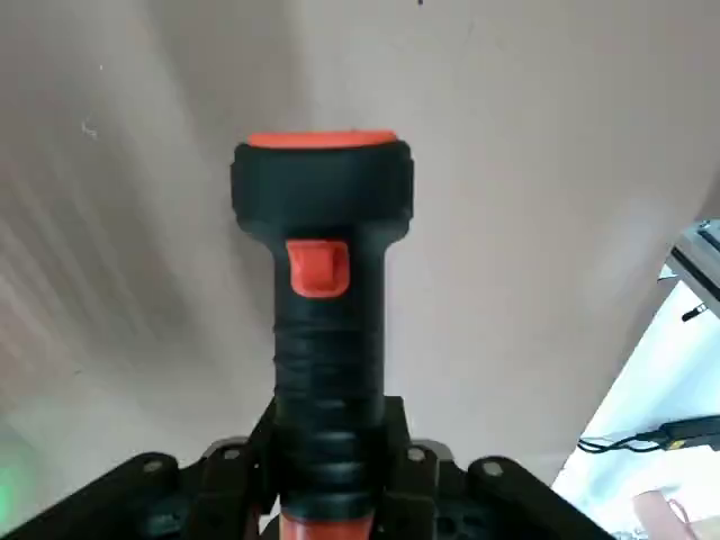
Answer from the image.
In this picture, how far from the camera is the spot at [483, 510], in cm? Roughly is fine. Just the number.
10

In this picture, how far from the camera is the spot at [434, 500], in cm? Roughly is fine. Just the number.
9

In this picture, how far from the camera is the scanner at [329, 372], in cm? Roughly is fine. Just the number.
12

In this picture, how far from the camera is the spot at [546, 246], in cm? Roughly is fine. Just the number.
40

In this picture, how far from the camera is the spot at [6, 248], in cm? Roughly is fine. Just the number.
32

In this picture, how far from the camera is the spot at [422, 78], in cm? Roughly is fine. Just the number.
28

